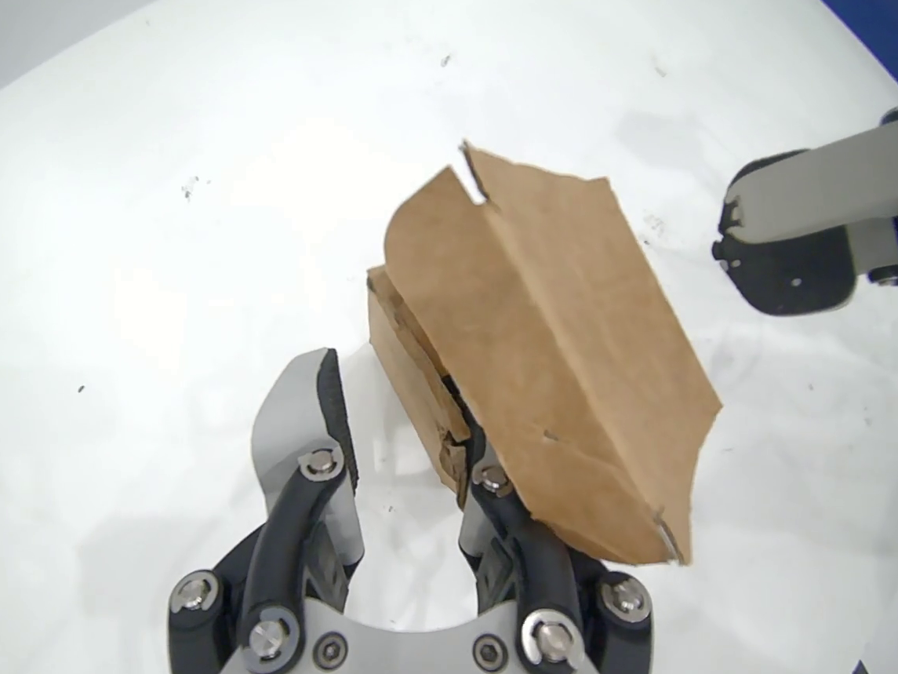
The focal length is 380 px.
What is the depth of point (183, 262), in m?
0.185
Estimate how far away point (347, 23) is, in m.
0.224
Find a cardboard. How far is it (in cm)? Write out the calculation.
Pixel: (532, 293)
Edges: (443, 171), (642, 563)
Apparent size = √((642 - 443)² + (563 - 171)²) = 440 px
Real size ≈ 7.8 cm
Depth = focal length × real size / apparent size = 380 × 7.8 / 440 = 6.7 cm
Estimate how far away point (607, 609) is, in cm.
6.5
